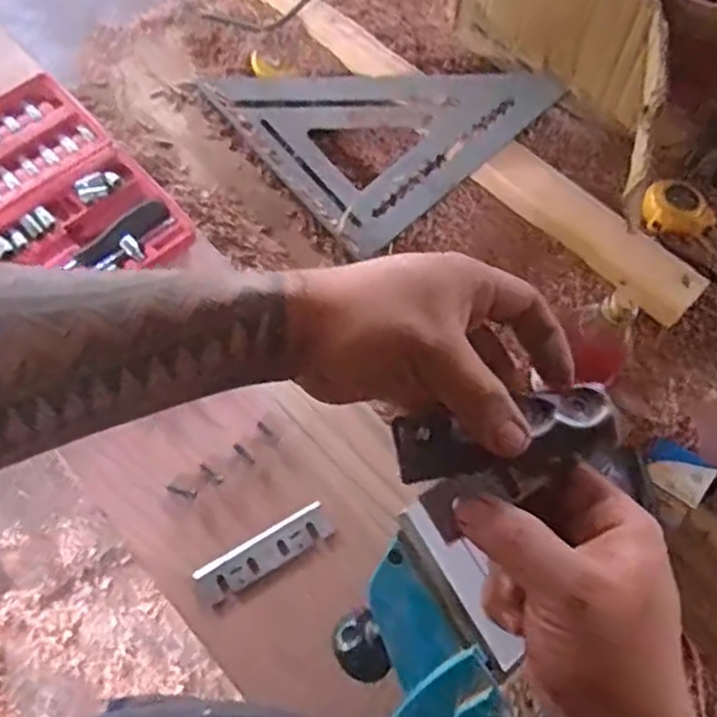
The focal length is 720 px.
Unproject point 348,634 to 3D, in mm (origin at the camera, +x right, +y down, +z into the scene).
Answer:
(-6, 184, 481)

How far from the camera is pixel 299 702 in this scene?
0.518m

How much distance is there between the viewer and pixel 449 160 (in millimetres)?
776

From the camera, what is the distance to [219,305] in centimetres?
32.7

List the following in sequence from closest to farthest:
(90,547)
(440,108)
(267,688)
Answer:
(267,688), (440,108), (90,547)

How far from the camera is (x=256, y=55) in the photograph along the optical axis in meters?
0.847

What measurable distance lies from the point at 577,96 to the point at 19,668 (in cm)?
136.0

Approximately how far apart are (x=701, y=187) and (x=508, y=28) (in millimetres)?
260

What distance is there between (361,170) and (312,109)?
92mm

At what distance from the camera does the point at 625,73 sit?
0.635 m

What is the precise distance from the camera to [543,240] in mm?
755

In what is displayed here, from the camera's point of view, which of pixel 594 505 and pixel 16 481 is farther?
pixel 16 481

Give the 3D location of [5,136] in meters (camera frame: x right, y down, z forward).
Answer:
(-0.344, -0.216, 0.702)

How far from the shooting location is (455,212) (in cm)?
79.2

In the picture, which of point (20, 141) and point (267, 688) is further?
point (20, 141)

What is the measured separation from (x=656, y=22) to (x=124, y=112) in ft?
1.915

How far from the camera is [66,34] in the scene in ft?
6.560

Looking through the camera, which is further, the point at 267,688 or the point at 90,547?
the point at 90,547

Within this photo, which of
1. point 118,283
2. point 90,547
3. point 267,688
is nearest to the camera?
point 118,283

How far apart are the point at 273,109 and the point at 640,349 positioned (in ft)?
1.574

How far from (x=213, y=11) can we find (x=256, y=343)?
698mm

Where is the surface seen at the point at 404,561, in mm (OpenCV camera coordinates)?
(27, 121, 432)

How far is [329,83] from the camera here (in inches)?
32.46
